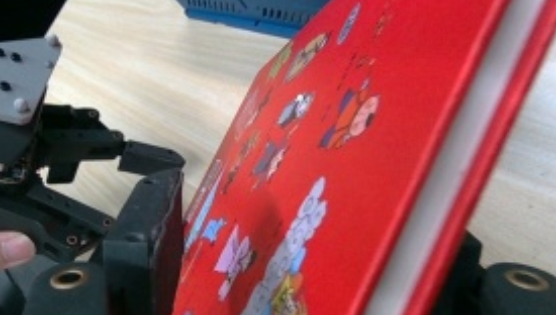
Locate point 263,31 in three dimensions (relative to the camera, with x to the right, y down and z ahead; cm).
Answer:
(-1.1, -9.3, 32.7)

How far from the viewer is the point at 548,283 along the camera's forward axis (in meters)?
0.072

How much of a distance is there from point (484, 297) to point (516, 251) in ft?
0.523

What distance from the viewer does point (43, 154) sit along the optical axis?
0.244 metres

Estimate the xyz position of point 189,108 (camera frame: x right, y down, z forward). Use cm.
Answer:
(-7.0, -3.9, 34.1)

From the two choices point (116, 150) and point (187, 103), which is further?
point (187, 103)

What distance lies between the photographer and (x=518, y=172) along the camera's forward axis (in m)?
0.220

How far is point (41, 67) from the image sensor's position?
203 millimetres

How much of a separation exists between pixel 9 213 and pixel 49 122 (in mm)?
70

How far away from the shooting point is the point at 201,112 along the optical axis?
333mm

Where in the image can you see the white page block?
(447, 164)

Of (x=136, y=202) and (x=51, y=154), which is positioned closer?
(x=136, y=202)

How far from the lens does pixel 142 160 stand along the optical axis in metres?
0.278

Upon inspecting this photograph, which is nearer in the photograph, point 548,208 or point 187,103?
point 548,208

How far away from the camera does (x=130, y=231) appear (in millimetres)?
73

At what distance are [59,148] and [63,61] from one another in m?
0.251

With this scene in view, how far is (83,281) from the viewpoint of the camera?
0.213 ft

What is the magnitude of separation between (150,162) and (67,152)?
0.169ft
